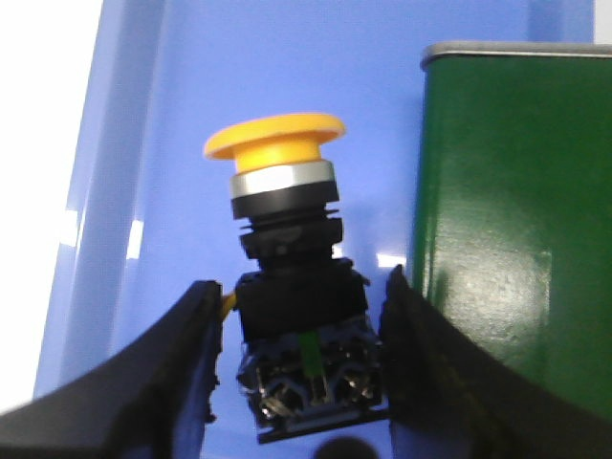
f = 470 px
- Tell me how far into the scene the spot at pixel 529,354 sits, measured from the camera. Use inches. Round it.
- About 7 inches.
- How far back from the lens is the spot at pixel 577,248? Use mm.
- Close to 175 millimeters.
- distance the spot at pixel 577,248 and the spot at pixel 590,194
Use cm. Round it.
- roughly 2 centimeters
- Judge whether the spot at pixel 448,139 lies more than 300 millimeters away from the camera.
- No
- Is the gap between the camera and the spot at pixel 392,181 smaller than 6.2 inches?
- No
